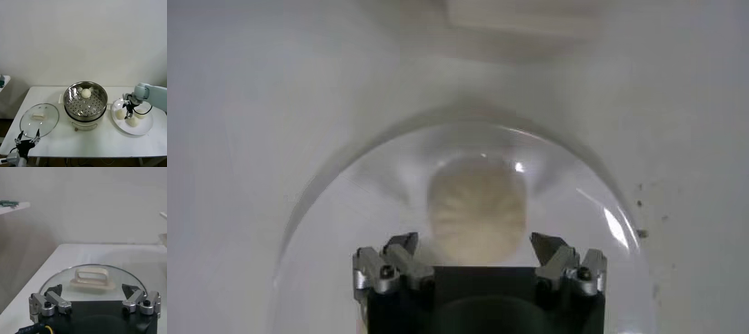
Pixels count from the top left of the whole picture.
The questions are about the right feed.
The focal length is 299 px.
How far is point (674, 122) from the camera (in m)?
0.298
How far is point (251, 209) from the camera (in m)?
0.244
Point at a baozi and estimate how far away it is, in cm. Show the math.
Position in the image: (476, 212)
Edges: (427, 210), (525, 210)
Apparent span = 525 - 427 = 98 px
Actual span ≈ 8.6 cm
Distance from the camera = focal length · actual span / apparent span = 299 · 8.6 / 98 = 26.2 cm
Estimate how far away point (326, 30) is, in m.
0.258
